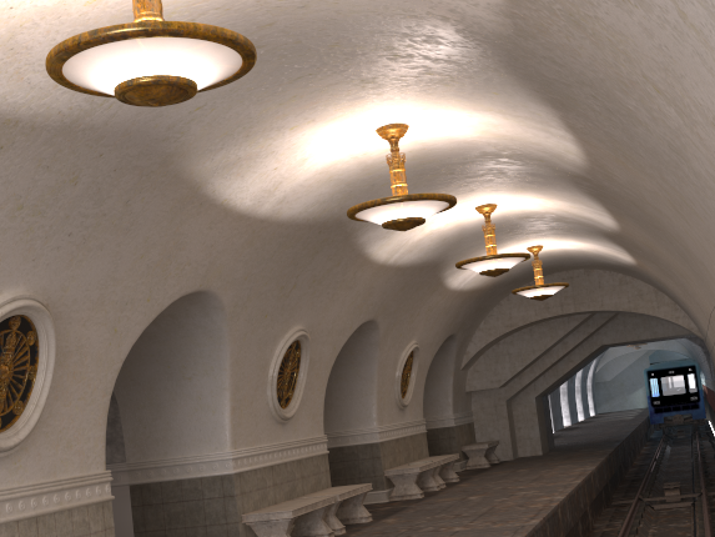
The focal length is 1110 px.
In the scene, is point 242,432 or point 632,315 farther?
point 632,315

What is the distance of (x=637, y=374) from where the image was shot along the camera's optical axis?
5993cm

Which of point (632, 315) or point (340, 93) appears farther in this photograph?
point (632, 315)

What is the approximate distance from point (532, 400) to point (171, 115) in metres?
19.4

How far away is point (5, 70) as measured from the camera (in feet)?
21.5

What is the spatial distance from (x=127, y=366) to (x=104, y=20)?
21.3ft

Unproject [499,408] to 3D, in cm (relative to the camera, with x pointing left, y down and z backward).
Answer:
(-332, 328, -2564)

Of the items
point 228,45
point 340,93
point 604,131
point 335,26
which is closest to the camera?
point 228,45

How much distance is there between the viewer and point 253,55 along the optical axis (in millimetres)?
5454

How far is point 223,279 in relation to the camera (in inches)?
444

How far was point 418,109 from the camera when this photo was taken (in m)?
9.60

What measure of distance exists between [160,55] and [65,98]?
87.1 inches

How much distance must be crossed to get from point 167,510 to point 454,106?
19.3 ft

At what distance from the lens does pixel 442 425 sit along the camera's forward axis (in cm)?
2377

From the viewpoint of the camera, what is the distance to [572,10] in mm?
5311

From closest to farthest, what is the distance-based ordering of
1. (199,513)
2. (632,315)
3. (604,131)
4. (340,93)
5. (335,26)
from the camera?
(335,26) < (604,131) < (340,93) < (199,513) < (632,315)

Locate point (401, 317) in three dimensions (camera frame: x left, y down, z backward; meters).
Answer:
(-0.72, 0.81, -18.14)

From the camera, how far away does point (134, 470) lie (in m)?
12.6

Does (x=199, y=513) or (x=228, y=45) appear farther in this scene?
(x=199, y=513)

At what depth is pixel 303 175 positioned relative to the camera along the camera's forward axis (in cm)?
1072

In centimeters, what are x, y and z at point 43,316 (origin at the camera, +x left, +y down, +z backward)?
(237, 37, -843)

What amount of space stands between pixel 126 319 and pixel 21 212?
223 centimetres

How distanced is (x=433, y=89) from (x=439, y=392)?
15.5 meters
